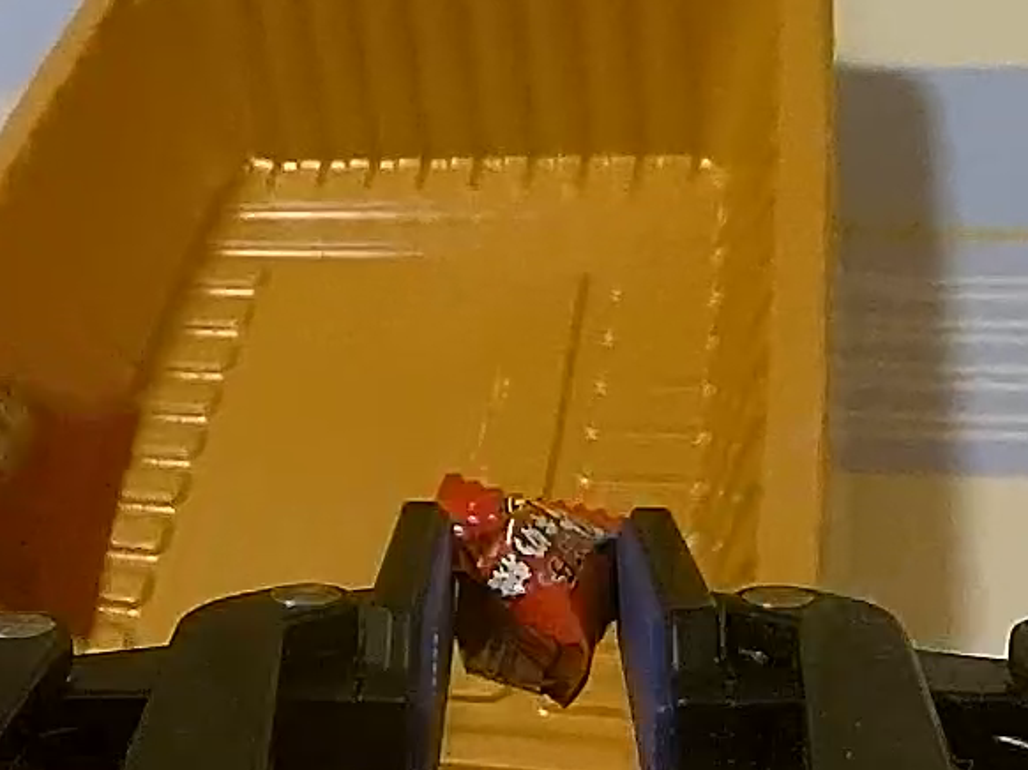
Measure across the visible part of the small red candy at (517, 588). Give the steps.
Real size ≈ 2.0 cm
Opposite edges: (495, 684), (538, 500)
Size in pixels = √((538 - 495)² + (684 - 500)²) = 189 px
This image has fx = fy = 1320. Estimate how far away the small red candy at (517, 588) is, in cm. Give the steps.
Depth = focal length · real size / size in pixels = 1320 · 2.0 / 189 = 14.0 cm
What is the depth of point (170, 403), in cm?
34.1
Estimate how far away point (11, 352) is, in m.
0.31
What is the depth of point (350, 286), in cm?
36.3
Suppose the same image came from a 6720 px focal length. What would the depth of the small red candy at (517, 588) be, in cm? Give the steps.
Depth = focal length · real size / size in pixels = 6720 · 2.0 / 189 = 71.1 cm
